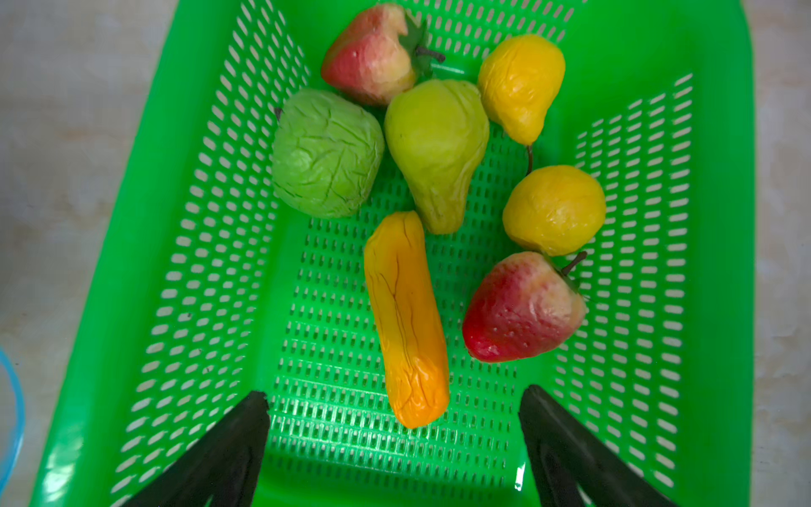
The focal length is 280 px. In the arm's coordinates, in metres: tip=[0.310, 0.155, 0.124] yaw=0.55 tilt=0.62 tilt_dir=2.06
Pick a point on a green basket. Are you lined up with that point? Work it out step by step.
Green basket: pixel (175, 263)
Where the gripper would land if lowered vertically: (385, 352)
Offset right in the image ≈ -0.093 m
Offset up in the image ≈ 0.045 m
Image right, in the arm's axes = (cos(yaw), sin(yaw)) = (cos(0.55), sin(0.55)) = (0.853, 0.523)
Image up, in the arm's axes = (-sin(yaw), cos(yaw)) = (-0.523, 0.853)
Move = offset right · image right + offset up · image up = -0.093 · (0.853, 0.523) + 0.045 · (-0.523, 0.853) = (-0.103, -0.010) m
Goal = tip + move = (0.310, 0.155) + (-0.103, -0.010) = (0.207, 0.145) m
Length of the move = √((-0.103)² + (-0.010)²) = 0.103 m
Lined up (within 0.02 m)? 0.103 ≥ 0.02, so no
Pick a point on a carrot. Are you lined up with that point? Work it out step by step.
Carrot: pixel (406, 316)
Where the gripper would land if lowered vertically: (385, 352)
Offset right in the image ≈ 0.011 m
Offset up in the image ≈ 0.020 m
Image right, in the arm's axes = (cos(yaw), sin(yaw)) = (cos(0.55), sin(0.55)) = (0.853, 0.523)
Image up, in the arm's axes = (-sin(yaw), cos(yaw)) = (-0.523, 0.853)
Move = offset right · image right + offset up · image up = 0.011 · (0.853, 0.523) + 0.020 · (-0.523, 0.853) = (-0.001, 0.023) m
Goal = tip + move = (0.310, 0.155) + (-0.001, 0.023) = (0.309, 0.178) m
Length of the move = √((-0.001)² + 0.023²) = 0.023 m
Lined up (within 0.02 m)? 0.023 ≥ 0.02, so no
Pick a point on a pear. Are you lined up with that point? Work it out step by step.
Pear: pixel (436, 149)
Where the gripper would land if lowered vertically: (385, 352)
Offset right in the image ≈ 0.026 m
Offset up in the image ≈ 0.106 m
Image right, in the arm's axes = (cos(yaw), sin(yaw)) = (cos(0.55), sin(0.55)) = (0.853, 0.523)
Image up, in the arm's axes = (-sin(yaw), cos(yaw)) = (-0.523, 0.853)
Move = offset right · image right + offset up · image up = 0.026 · (0.853, 0.523) + 0.106 · (-0.523, 0.853) = (-0.033, 0.104) m
Goal = tip + move = (0.310, 0.155) + (-0.033, 0.104) = (0.277, 0.259) m
Length of the move = √((-0.033)² + 0.104²) = 0.109 m
Lined up (within 0.02 m)? 0.109 ≥ 0.02, so no
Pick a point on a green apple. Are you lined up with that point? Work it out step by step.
Green apple: pixel (326, 153)
Where the gripper would land if lowered vertically: (385, 352)
Offset right in the image ≈ -0.031 m
Offset up in the image ≈ 0.098 m
Image right, in the arm's axes = (cos(yaw), sin(yaw)) = (cos(0.55), sin(0.55)) = (0.853, 0.523)
Image up, in the arm's axes = (-sin(yaw), cos(yaw)) = (-0.523, 0.853)
Move = offset right · image right + offset up · image up = -0.031 · (0.853, 0.523) + 0.098 · (-0.523, 0.853) = (-0.078, 0.067) m
Goal = tip + move = (0.310, 0.155) + (-0.078, 0.067) = (0.232, 0.222) m
Length of the move = √((-0.078)² + 0.067²) = 0.103 m
Lined up (within 0.02 m)? 0.103 ≥ 0.02, so no
